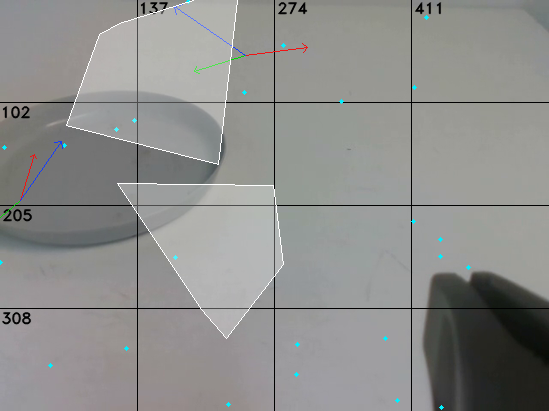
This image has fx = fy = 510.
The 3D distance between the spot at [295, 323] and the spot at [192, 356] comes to 5.5 cm.
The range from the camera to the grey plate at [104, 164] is 36.2 cm.
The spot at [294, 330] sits 26.4 cm from the camera.
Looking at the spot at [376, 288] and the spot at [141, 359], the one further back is the spot at [376, 288].
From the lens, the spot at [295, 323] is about 26.8 cm away.
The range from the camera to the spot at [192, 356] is 25.0 cm.
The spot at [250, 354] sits 25.2 cm from the camera.
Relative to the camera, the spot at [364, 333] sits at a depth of 26.6 cm.
